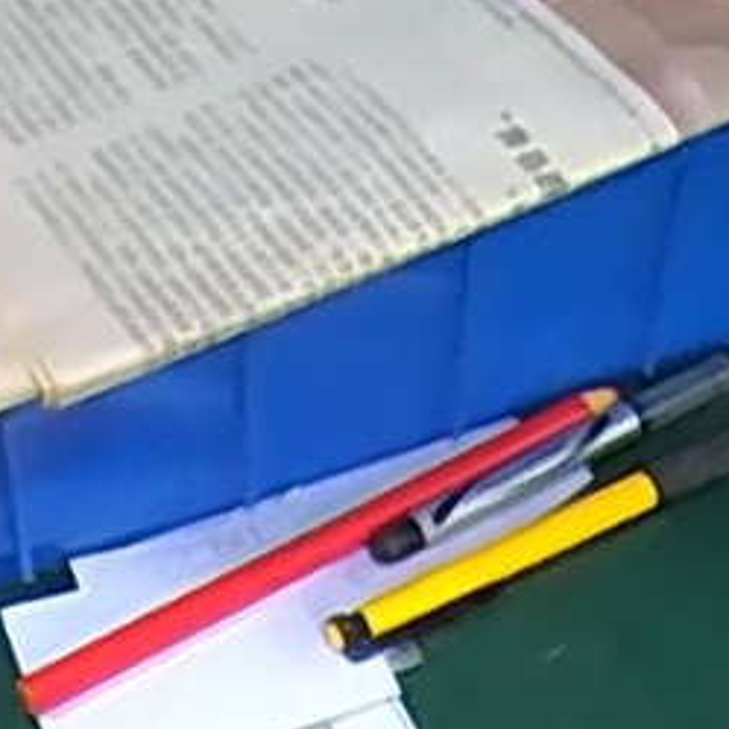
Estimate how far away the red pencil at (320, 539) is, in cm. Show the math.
Edges: (21, 704), (615, 397)
Real size across the line of sight ≈ 15.4 cm
Size in the image = √((615 − 21)² + (704 − 397)²) = 669 px
Focal length ≈ 1860 px
Depth = focal length × real size ÷ size in the image = 1860 × 15.4 ÷ 669 = 42.8 cm
